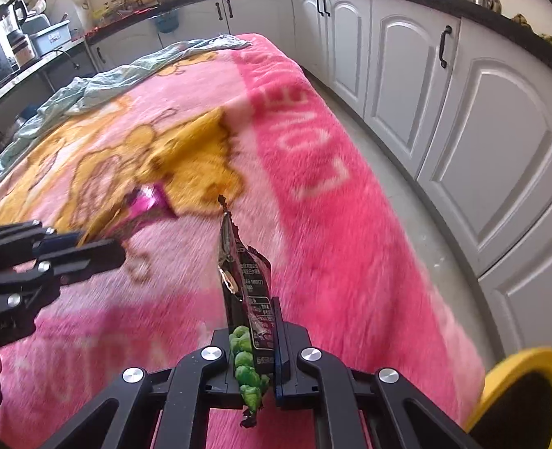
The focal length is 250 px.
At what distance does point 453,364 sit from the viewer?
0.10 m

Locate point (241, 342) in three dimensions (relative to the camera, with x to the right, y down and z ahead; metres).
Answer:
(-0.012, 0.041, 0.081)

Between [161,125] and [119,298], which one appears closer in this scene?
[119,298]

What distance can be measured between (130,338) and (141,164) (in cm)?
16.2

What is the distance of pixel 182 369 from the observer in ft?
0.22

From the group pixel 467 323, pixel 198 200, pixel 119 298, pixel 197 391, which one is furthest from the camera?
pixel 467 323

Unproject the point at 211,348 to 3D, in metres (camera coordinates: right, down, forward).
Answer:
(-0.023, 0.044, 0.079)

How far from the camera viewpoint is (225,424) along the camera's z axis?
92 millimetres

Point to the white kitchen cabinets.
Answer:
[500,136]

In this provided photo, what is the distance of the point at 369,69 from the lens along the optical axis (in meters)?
0.81

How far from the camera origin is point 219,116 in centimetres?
22.4

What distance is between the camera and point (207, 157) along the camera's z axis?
0.676ft

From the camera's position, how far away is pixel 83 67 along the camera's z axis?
98.7 centimetres

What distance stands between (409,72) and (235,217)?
2.604 ft

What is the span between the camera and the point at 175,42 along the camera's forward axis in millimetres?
1133

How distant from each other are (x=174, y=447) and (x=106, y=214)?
125 mm

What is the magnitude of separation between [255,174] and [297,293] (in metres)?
0.10

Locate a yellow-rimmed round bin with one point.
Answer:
(525, 408)

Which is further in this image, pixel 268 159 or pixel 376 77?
pixel 376 77
